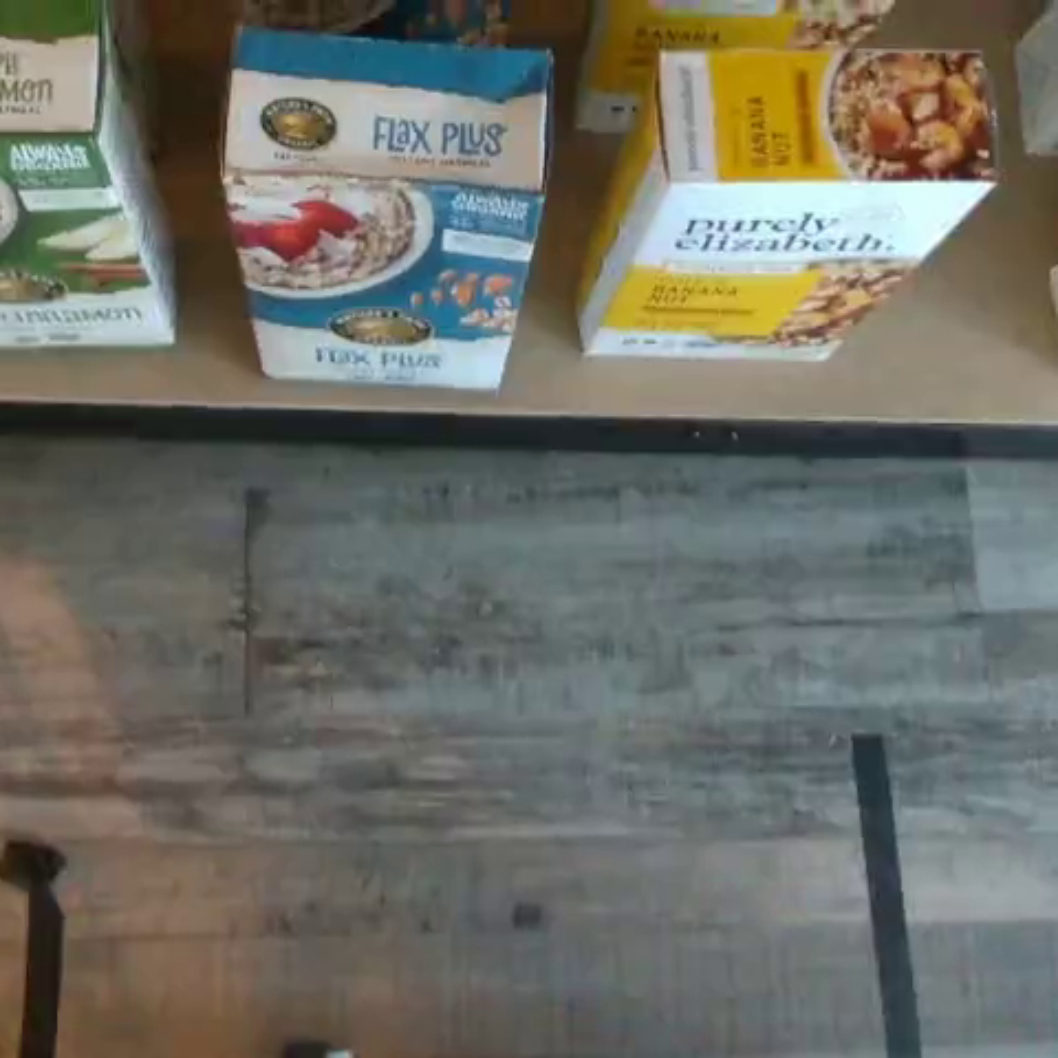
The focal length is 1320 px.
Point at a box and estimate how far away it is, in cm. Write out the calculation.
Location: (799, 177)
Edges: (607, 206), (975, 206)
Size in pixels = 975 - 607 = 368 px
Physical size ~ 15.5 cm
Depth = focal length * physical size / size in pixels = 1320 * 15.5 / 368 = 55.6 cm
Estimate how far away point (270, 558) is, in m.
0.757
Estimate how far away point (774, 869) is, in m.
0.732
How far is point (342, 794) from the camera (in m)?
0.732
